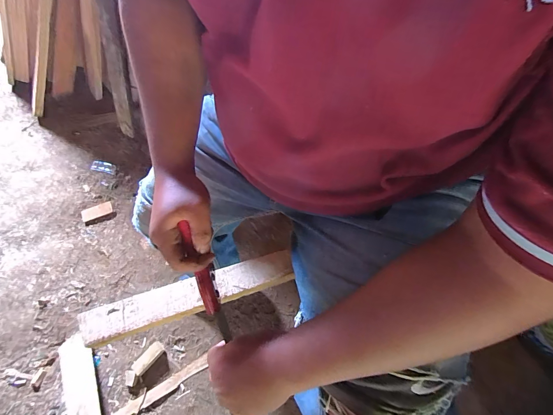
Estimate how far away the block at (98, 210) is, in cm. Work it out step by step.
Opposite edges: (81, 217), (112, 206)
Real span ≈ 13.8 cm
Span in pixels = √((112 − 81)² + (217 − 206)²) = 33 px
Focal length ≈ 300 px
Depth = focal length × real span ÷ span in pixels = 300 × 13.8 ÷ 33 = 125.5 cm
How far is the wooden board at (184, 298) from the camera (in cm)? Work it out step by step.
Opposite edges: (79, 333), (291, 261)
Real span ≈ 36.1 cm
Span in pixels = √((291 − 79)² + (333 − 261)²) = 224 px
Depth = focal length × real span ÷ span in pixels = 300 × 36.1 ÷ 224 = 48.3 cm
